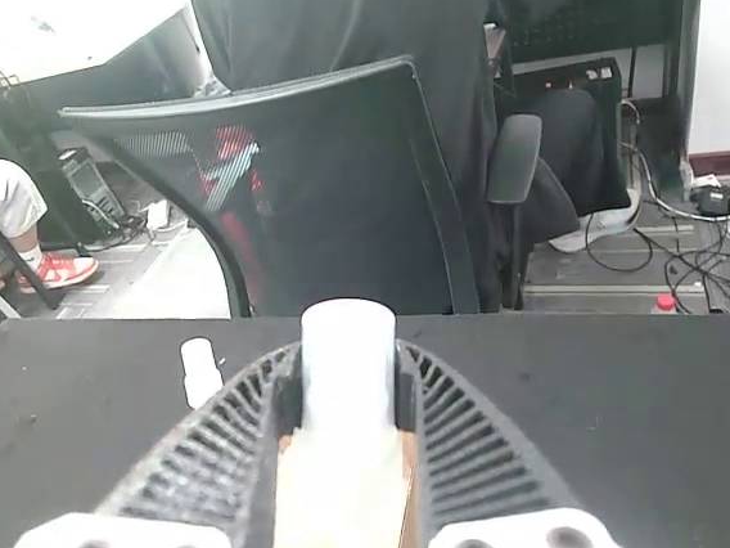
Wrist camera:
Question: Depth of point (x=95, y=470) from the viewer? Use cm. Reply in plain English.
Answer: About 49.7 cm.

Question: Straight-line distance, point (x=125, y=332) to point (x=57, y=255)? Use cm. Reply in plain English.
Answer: Around 174.1 cm, point to point.

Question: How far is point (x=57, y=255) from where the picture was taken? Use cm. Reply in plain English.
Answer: Roughly 213.3 cm.

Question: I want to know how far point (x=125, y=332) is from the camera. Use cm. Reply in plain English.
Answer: It's about 62.5 cm away.

